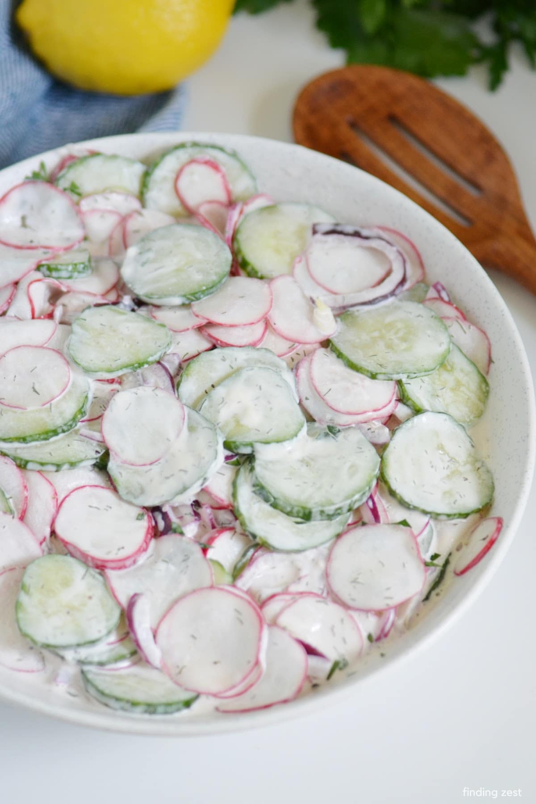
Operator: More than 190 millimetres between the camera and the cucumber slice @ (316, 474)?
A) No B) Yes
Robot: B)
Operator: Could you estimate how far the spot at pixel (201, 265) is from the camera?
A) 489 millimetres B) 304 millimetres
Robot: A)
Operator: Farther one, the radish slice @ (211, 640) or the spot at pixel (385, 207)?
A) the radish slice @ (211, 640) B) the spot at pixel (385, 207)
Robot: B)
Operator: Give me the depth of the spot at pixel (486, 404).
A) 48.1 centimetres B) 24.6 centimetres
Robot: A)
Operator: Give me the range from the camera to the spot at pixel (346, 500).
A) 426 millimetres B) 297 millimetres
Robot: A)
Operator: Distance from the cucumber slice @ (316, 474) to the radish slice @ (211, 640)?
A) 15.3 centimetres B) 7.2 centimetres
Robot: B)
